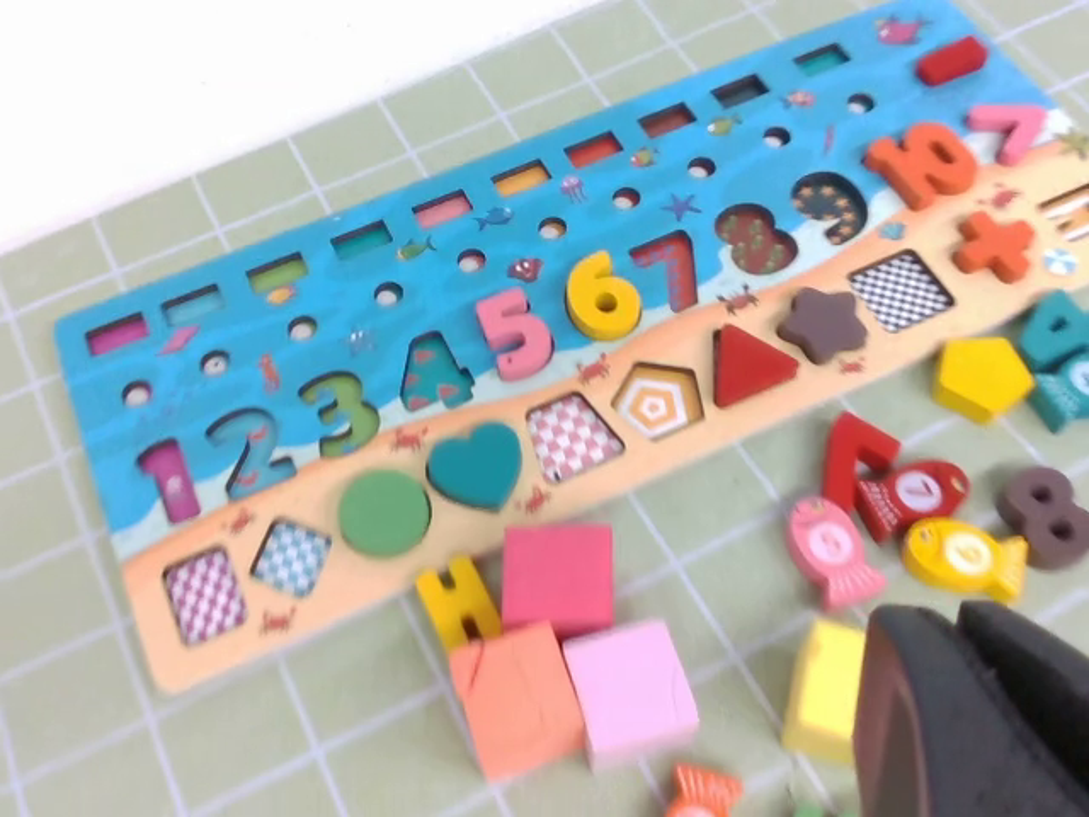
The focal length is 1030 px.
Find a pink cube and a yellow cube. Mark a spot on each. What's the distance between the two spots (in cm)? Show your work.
Pink cube: pixel (557, 565), depth ≈ 34.4 cm
Yellow cube: pixel (819, 724), depth ≈ 31.6 cm
Difference in the image plane ≈ 9.0 cm
Depth difference = 34.4 - 31.6 = 2.8 cm
Total distance = √(difference in the image plane² + depth difference²) = √(9.0² + 2.8²) = 9.4 cm
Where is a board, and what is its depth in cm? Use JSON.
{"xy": [324, 412], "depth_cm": 41.5}
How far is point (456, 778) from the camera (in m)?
0.34
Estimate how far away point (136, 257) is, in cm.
45.9
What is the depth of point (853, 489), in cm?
37.9
